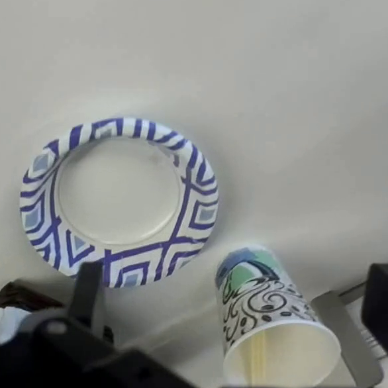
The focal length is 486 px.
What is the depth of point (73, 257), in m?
0.403
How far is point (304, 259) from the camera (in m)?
0.456
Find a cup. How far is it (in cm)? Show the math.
Pixel: (268, 300)
Edges: (222, 322), (317, 313)
Apparent size = √((317 - 222)² + (322 - 313)²) = 95 px
Real size ≈ 7.1 cm
Depth = focal length · real size / apparent size = 486 · 7.1 / 95 = 36.3 cm
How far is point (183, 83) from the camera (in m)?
0.349
